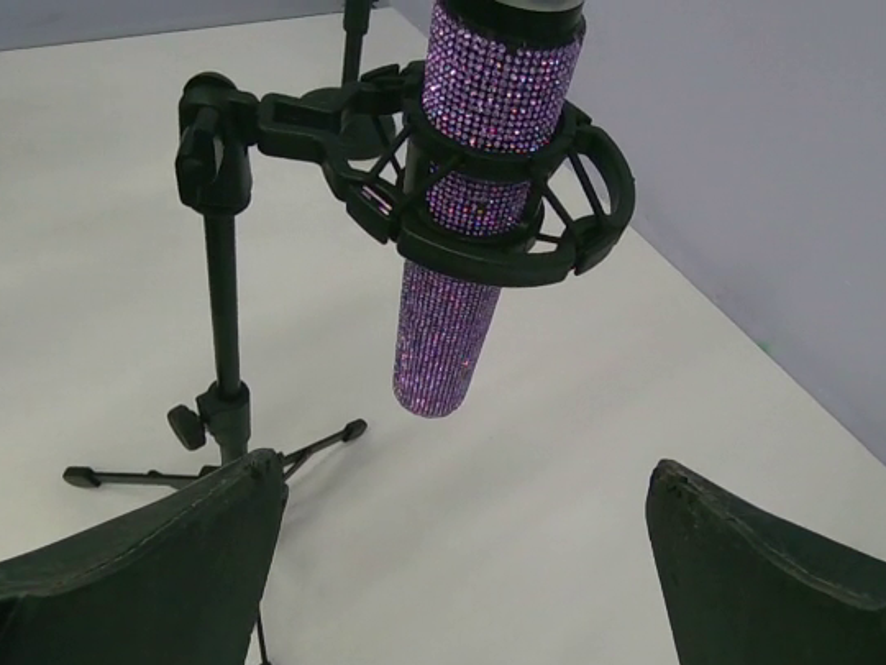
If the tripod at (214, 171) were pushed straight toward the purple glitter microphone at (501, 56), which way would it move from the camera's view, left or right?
right
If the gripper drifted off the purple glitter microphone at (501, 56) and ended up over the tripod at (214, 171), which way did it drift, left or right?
left
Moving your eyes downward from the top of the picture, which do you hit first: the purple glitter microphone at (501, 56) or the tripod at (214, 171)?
the purple glitter microphone
